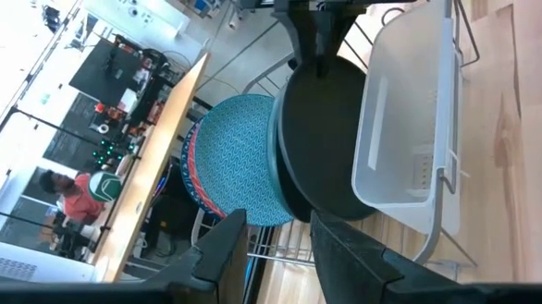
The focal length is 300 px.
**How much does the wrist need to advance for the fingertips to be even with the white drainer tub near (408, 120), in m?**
Around 0.209 metres forward.

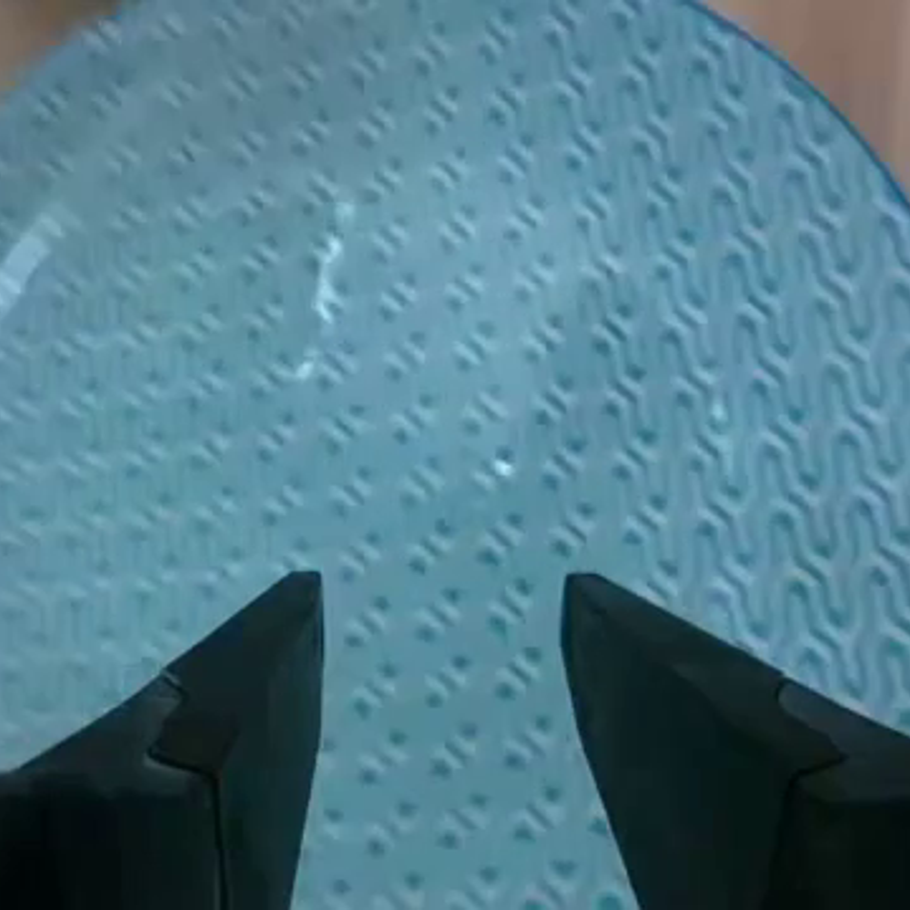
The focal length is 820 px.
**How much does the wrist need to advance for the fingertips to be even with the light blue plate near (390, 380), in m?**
Around 0.060 metres forward.

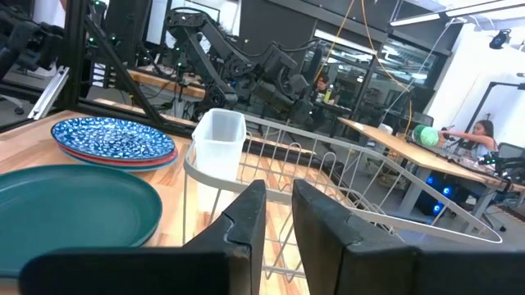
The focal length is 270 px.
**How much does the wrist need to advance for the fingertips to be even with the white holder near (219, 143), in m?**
Around 0.197 metres forward.

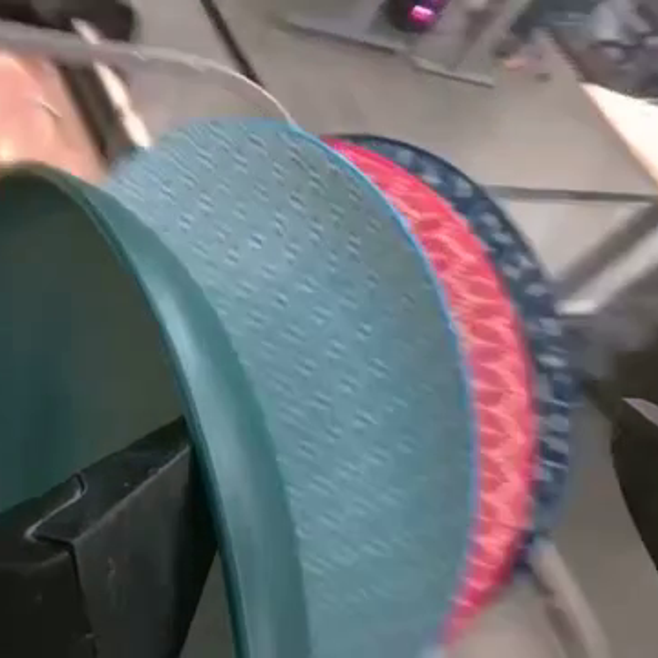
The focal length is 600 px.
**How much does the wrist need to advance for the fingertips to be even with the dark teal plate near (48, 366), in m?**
Around 0.057 metres forward.

